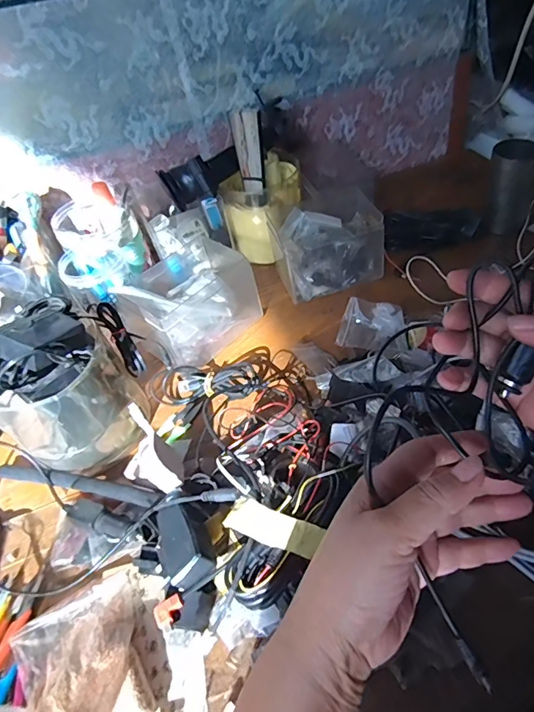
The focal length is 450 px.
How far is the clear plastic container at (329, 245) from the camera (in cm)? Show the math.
Endpoints: (328, 189), (328, 295)
Actual size ≈ 14.6 cm
Apparent size = 295 − 189 = 106 px
Distance = focal length × actual size ÷ apparent size = 450 × 14.6 ÷ 106 = 62.0 cm
